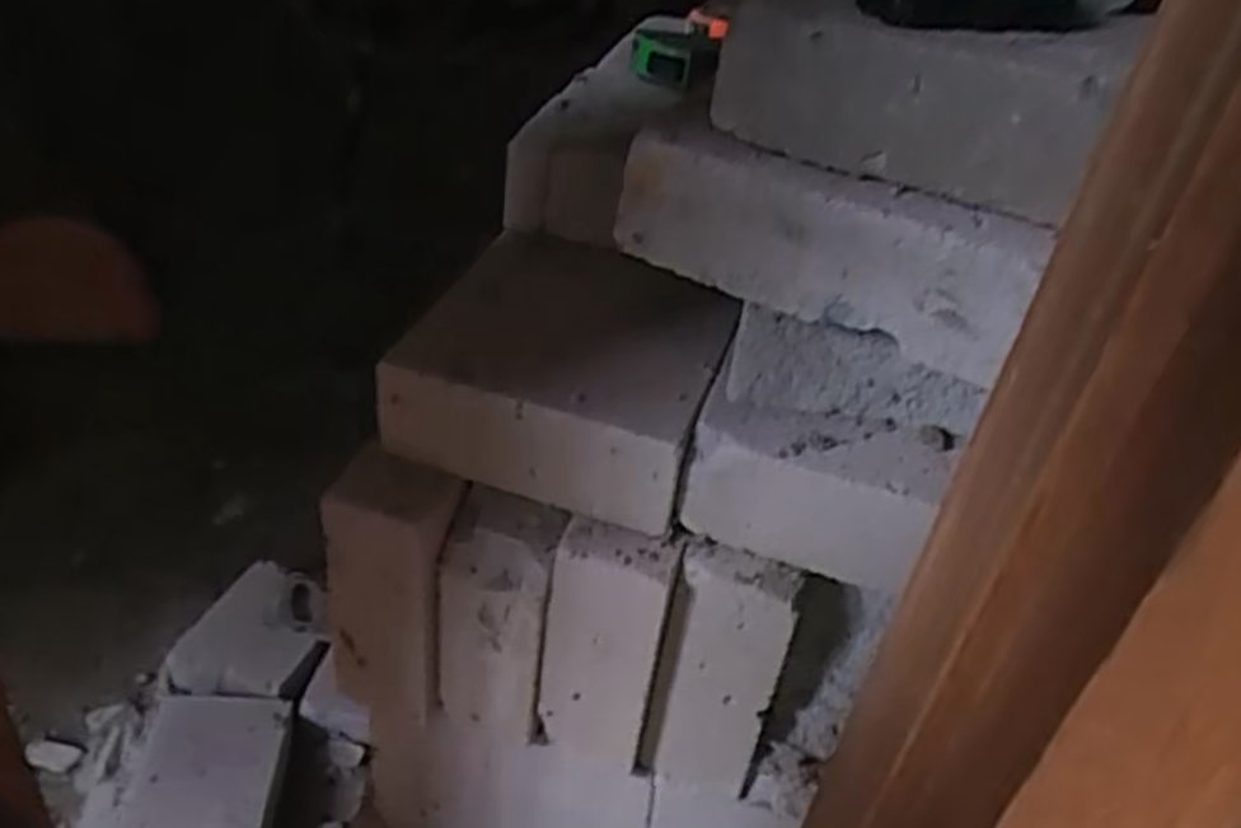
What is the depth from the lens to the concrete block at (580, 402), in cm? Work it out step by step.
Edge pixels: (380, 360), (682, 459)
Physical size across the view ≈ 22.0 cm
Apparent size = √((682 − 380)² + (459 − 360)²) = 318 px
Focal length ≈ 990 px
Depth = focal length × physical size / apparent size = 990 × 22.0 / 318 = 68.5 cm
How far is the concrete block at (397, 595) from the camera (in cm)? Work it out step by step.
Edge pixels: (397, 455), (361, 704)
Physical size across the view ≈ 17.2 cm
Apparent size = √((397 − 361)² + (704 − 455)²) = 252 px
Depth = focal length × physical size / apparent size = 990 × 17.2 / 252 = 67.6 cm
